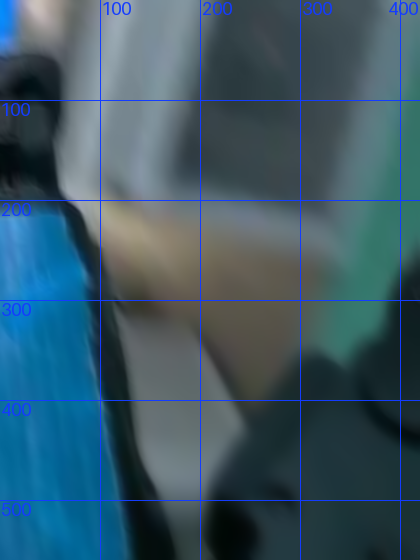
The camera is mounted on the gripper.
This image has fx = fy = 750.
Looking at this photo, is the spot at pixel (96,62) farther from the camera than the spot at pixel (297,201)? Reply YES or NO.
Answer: NO
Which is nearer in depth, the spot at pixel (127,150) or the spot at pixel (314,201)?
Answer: the spot at pixel (127,150)
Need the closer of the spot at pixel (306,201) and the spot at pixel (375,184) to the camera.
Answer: the spot at pixel (375,184)
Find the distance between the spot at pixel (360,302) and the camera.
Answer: 483 mm
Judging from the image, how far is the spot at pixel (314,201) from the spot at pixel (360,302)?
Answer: 888 mm
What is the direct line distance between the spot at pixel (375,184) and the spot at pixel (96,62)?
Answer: 686 mm
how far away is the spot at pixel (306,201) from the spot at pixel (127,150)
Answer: 384 mm
